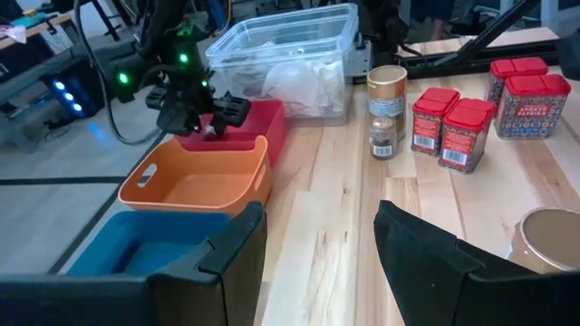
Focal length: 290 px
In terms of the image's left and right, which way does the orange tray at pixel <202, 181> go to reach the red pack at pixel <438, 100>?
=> right
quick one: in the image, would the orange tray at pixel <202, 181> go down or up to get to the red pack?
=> up
